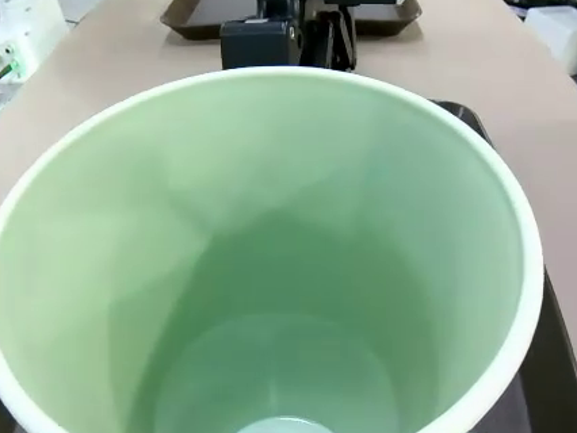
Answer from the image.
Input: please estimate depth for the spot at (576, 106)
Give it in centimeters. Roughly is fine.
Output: That's 39 centimeters.
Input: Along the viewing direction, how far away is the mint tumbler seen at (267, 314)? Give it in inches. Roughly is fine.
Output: Approximately 6 inches.
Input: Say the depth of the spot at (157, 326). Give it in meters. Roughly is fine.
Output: About 0.13 meters.
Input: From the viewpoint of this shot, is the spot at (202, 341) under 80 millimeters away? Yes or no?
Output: no
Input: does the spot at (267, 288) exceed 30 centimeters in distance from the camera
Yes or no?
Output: no
